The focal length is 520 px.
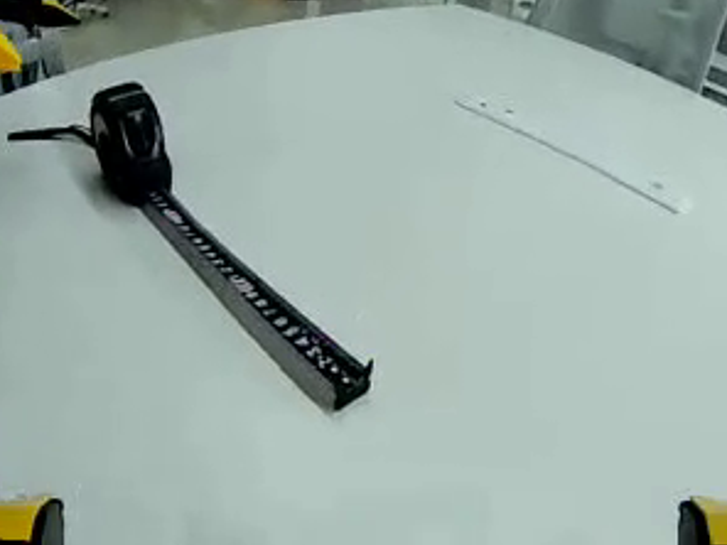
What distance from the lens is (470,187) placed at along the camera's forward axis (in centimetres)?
45.4

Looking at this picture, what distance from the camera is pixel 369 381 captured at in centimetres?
27.5

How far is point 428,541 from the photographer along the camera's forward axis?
8.38 inches

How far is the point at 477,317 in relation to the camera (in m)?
0.33

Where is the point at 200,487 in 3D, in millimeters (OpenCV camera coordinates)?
(-76, 101, 222)

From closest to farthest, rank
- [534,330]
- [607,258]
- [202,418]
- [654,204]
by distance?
[202,418] < [534,330] < [607,258] < [654,204]

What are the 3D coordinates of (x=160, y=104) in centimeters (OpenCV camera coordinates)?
(-23.5, -19.5, 55.1)

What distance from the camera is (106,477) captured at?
0.22 meters

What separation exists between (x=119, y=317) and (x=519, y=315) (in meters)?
0.26

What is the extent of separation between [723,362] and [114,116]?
492mm

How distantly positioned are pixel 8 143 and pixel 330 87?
0.39 meters

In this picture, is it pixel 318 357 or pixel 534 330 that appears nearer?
pixel 318 357

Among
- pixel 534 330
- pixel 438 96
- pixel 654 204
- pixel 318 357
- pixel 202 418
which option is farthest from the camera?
pixel 438 96

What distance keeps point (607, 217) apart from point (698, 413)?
0.720 feet

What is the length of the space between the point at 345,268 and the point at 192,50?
0.56m

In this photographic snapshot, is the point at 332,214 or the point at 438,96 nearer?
the point at 332,214

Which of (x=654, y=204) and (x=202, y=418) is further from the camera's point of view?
(x=654, y=204)

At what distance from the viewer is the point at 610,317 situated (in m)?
0.34

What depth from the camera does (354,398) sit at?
270 millimetres

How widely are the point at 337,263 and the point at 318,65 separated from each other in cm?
43.7

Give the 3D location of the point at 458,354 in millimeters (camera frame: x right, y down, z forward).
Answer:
(56, 49, 302)

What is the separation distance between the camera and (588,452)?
0.830ft

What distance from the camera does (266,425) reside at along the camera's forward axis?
25.3 centimetres
